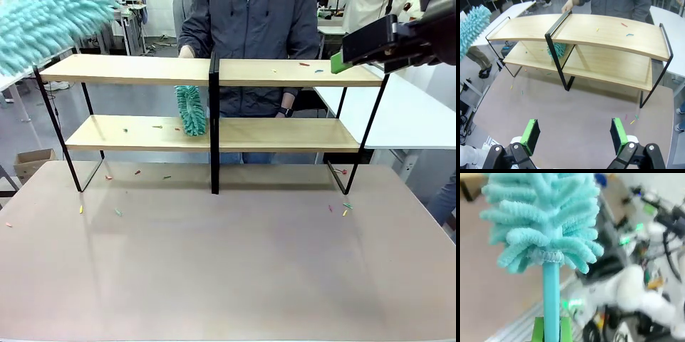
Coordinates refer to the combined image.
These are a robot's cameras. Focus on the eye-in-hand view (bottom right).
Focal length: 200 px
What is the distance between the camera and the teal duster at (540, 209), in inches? approx. 4.3 in
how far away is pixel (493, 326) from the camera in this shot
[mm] approx. 534 mm
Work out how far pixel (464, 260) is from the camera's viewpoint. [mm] approx. 530 mm
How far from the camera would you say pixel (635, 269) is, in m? approx. 0.944 m
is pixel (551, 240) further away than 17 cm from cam no
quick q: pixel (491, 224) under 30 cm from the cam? no
